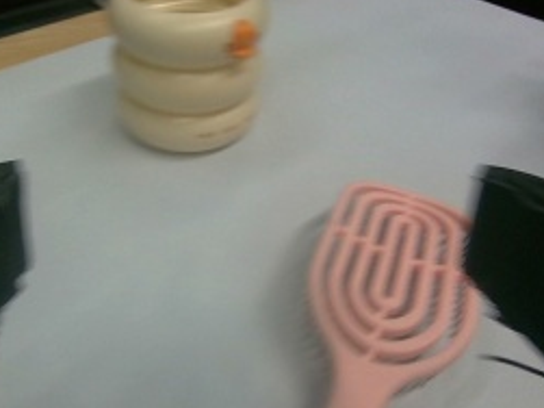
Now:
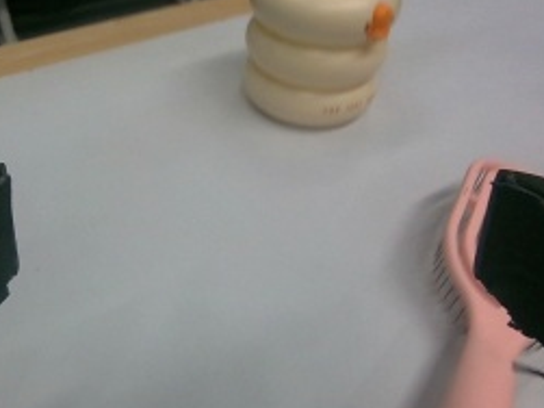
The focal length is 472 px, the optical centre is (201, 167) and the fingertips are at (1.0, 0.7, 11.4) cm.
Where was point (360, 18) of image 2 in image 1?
[218, 38]
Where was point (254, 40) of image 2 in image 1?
[120, 65]
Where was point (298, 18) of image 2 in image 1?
[155, 42]
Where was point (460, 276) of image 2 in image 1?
[321, 322]
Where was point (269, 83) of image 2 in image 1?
[140, 111]
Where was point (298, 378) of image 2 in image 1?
out of view
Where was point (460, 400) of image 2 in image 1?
out of view
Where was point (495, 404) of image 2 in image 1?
out of view
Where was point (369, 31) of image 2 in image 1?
[232, 50]
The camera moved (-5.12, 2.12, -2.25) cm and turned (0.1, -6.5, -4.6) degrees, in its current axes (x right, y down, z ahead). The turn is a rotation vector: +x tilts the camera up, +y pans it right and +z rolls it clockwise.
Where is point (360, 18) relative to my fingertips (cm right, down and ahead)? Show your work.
In image 1: (218, 38)
Lens distortion: small
With the camera's turn undone = (218, 38) rotated by (-0.1, 6.5, 4.6) degrees = (282, 41)
Shift in x = 282 - 360 = -78 px
Pixels from centre = 282 - 201 = 81 px
Depth = (focal length * move right - pixels from centre * move ahead) / shift = (472 * (-5.12) - 81 * (-2.25)) / (-78) = (-2416.64 - (-182.25)) / (-78) = -2234.39 / (-78) = 28.6 cm
Right of the camera = (x - centre x) * depth / focal length = (360 - 201) * 28.6 / 472 = 9.6 cm
Down from the camera = (y - centre y) * depth / focal length = (18 - 167) * 28.6 / 472 = -9.0 cm
Offset = (right, down, depth) - fingertips = (9.6, -9.0, 28.6) - (1.0, 0.7, 11.4) = (8.6, -9.7, 17.2) cm
Between the fingers? no
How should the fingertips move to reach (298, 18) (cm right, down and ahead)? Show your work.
In image 1: (155, 42)
Lens distortion: small
With the camera's turn undone = (155, 42) rotated by (-0.1, 6.5, 4.6) degrees = (219, 42)
Shift in x = 219 - 298 = -79 px
Pixels from centre = 219 - 201 = 18 px
Depth = (focal length * move right - pixels from centre * move ahead) / shift = (472 * (-5.12) - 18 * (-2.25)) / (-79) = (-2416.64 - (-40.5)) / (-79) = -2376.14 / (-79) = 30.1 cm
Right of the camera = (x - centre x) * depth / focal length = (298 - 201) * 30.1 / 472 = 6.2 cm
Down from the camera = (y - centre y) * depth / focal length = (18 - 167) * 30.1 / 472 = -9.5 cm
Offset = (right, down, depth) - fingertips = (6.2, -9.5, 30.1) - (1.0, 0.7, 11.4) = (5.2, -10.2, 18.7) cm
Between the fingers? no
